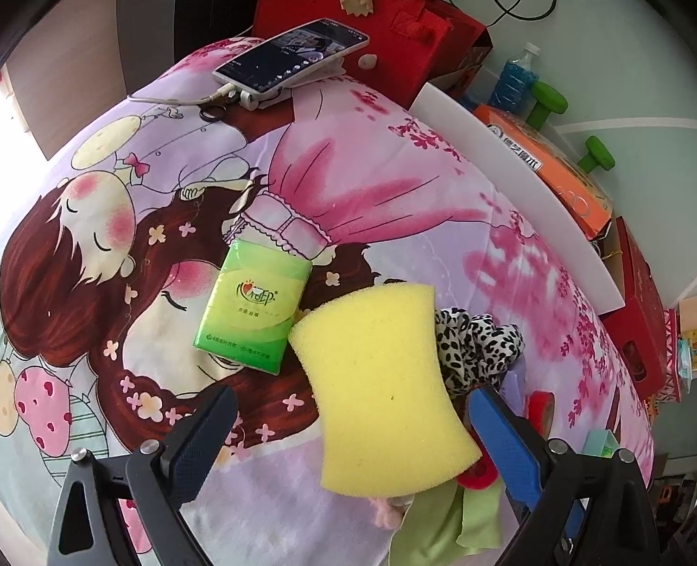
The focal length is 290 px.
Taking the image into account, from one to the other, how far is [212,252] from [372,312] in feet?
0.345

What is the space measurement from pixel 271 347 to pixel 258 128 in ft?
0.594

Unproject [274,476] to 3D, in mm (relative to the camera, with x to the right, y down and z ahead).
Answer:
(-42, 106, 128)

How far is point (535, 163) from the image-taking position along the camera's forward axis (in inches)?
11.24

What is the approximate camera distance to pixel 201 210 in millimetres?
165

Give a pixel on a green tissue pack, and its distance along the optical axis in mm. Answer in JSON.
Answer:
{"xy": [255, 307], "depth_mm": 138}

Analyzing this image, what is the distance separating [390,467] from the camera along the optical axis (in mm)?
105

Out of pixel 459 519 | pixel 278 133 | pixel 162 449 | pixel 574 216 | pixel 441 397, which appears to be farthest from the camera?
pixel 574 216

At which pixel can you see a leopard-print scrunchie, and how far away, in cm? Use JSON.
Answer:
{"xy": [477, 344], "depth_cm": 16.7}

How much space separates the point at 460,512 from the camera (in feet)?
0.442

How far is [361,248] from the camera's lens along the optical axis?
195 mm

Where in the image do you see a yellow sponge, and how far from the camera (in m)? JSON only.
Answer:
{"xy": [381, 395], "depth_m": 0.116}

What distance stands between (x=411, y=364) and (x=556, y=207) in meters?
0.302

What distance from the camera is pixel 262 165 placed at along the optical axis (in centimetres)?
19.2

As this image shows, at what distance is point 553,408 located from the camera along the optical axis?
18.9 centimetres

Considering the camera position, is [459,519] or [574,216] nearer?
[459,519]

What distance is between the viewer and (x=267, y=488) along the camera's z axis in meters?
0.123

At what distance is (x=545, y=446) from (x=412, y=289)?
8.7 cm

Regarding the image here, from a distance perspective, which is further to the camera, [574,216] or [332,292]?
[574,216]

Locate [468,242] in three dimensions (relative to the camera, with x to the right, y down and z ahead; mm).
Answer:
(104, -37, 231)

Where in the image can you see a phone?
(292, 55)
